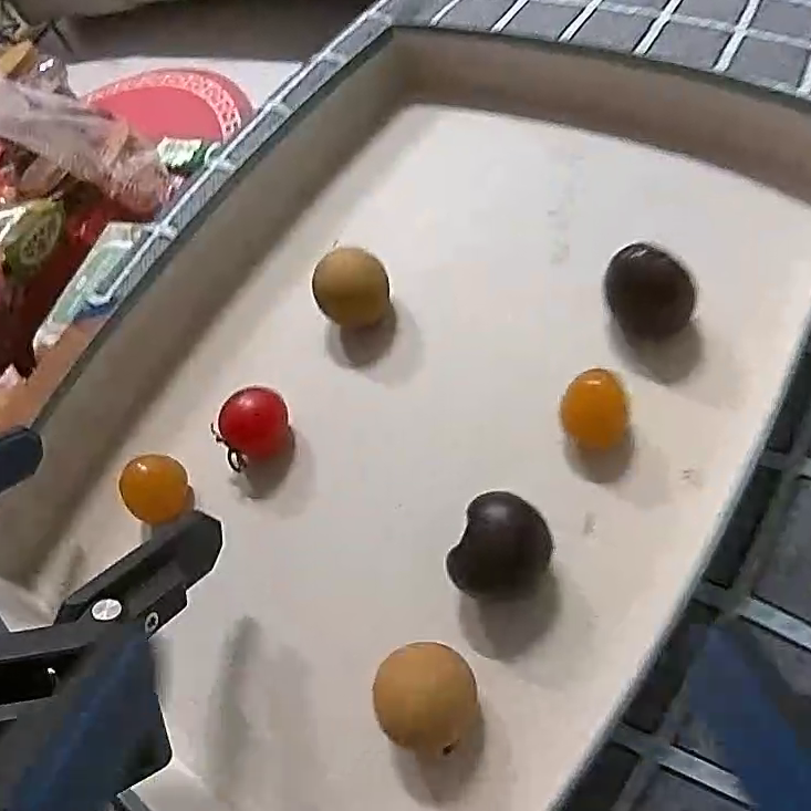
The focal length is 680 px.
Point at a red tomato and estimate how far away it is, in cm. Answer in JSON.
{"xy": [255, 419], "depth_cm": 20.3}
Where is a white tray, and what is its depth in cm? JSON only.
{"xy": [509, 185], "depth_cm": 24.1}
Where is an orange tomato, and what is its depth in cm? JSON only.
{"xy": [155, 489], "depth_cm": 20.7}
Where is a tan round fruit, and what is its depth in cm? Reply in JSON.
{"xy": [426, 696], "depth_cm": 14.9}
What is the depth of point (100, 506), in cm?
23.3
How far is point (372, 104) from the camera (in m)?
0.278
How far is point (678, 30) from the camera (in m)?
0.266
